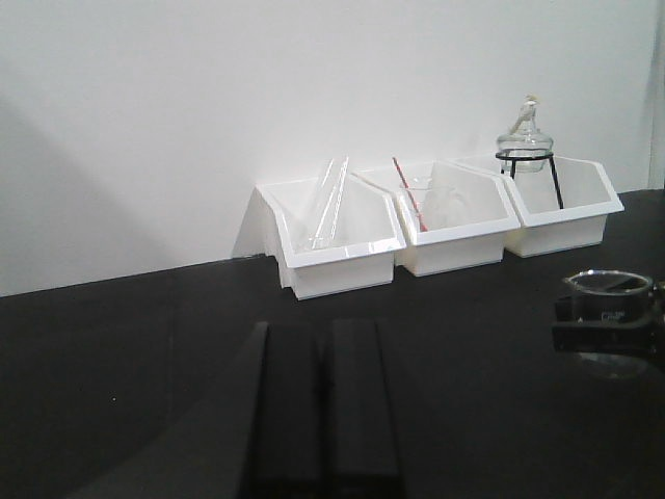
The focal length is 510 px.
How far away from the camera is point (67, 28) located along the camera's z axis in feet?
2.243

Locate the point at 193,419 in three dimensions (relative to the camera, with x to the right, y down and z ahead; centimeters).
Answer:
(-2.0, 3.0, 8.0)

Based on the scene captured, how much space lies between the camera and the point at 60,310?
2.236 ft

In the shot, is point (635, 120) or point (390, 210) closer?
point (390, 210)

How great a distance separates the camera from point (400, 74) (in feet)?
2.687

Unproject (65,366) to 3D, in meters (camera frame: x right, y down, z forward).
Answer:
(-0.266, 0.146, 0.539)

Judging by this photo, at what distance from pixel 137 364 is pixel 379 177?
0.478m

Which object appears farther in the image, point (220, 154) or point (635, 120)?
point (635, 120)

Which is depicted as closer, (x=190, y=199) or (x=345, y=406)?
(x=345, y=406)

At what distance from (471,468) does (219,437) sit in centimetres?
3.6

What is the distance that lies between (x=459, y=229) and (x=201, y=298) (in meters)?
0.349

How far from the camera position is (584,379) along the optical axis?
436mm

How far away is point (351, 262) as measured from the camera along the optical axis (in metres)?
0.639

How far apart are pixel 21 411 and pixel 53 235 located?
0.336 m

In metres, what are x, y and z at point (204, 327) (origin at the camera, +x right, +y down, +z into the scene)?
(-0.135, 0.118, 0.595)

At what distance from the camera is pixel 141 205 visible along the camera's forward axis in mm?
766

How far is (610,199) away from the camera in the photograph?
2.338ft

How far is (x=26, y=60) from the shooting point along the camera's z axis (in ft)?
2.235

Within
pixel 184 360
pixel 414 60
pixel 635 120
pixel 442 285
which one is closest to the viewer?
pixel 184 360

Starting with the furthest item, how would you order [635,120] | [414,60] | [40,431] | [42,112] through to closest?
[635,120]
[414,60]
[42,112]
[40,431]

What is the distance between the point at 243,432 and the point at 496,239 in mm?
661

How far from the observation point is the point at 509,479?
342 millimetres

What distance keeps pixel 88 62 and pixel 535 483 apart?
0.701m
